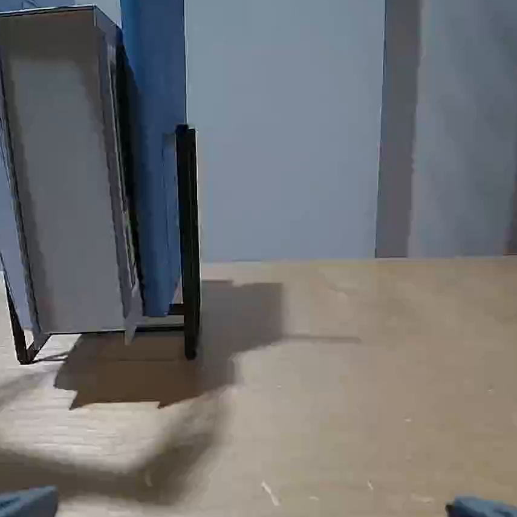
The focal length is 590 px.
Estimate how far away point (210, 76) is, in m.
1.308
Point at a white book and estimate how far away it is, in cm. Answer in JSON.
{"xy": [54, 54], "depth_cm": 23.9}
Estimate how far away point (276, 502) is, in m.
0.232
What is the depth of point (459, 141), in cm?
160.0
